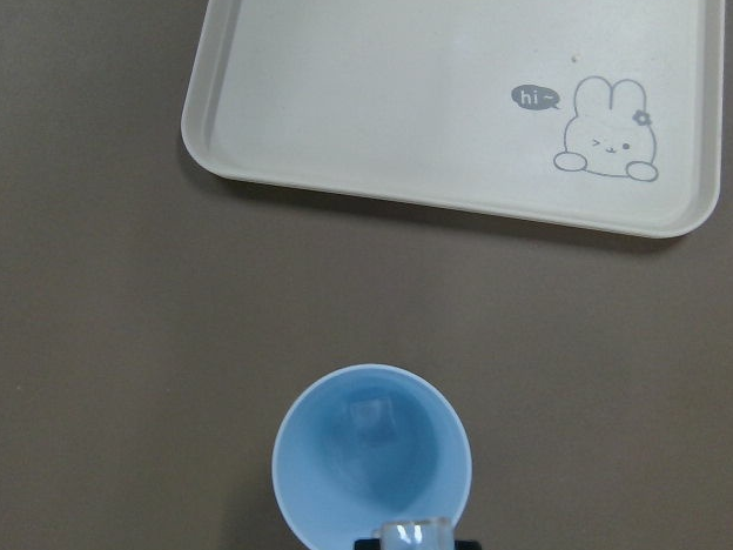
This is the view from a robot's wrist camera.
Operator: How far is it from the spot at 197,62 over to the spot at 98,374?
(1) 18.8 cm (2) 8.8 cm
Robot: (1) 18.8 cm
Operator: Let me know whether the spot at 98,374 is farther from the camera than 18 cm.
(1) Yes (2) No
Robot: (1) Yes
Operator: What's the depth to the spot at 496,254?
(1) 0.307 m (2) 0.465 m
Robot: (1) 0.307 m
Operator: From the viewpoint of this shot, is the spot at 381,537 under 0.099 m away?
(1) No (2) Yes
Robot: (1) No
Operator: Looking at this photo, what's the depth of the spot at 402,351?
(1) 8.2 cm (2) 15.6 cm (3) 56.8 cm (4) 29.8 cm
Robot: (4) 29.8 cm
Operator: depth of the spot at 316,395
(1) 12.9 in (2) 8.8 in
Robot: (2) 8.8 in
